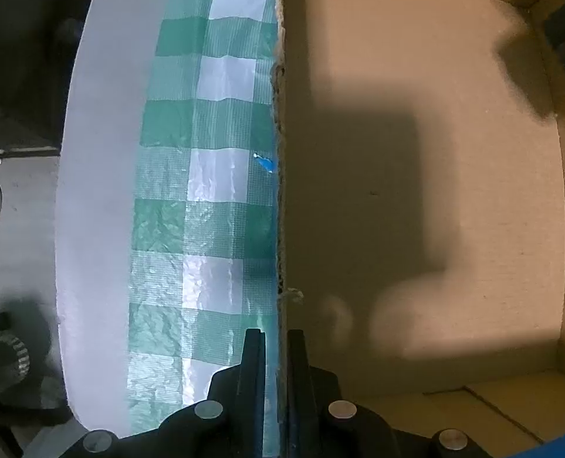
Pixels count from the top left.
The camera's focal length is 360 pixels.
What's farther from the viewpoint: point (411, 380) or point (25, 140)?

Point (25, 140) is farther.

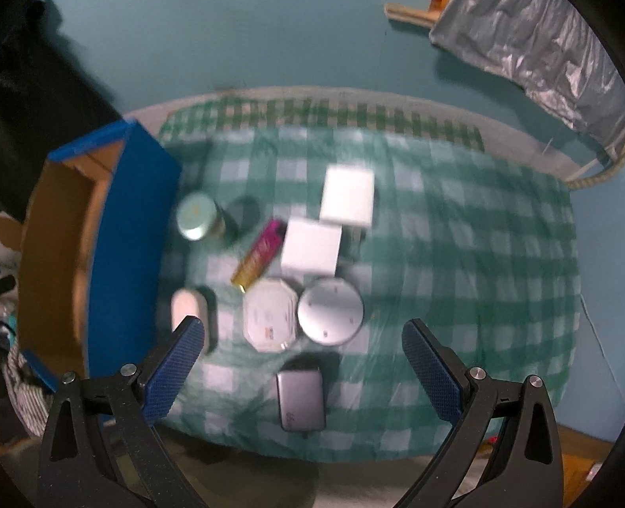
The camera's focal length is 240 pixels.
What's farther from the viewpoint: point (165, 384) or point (405, 280)?

Point (405, 280) is farther.

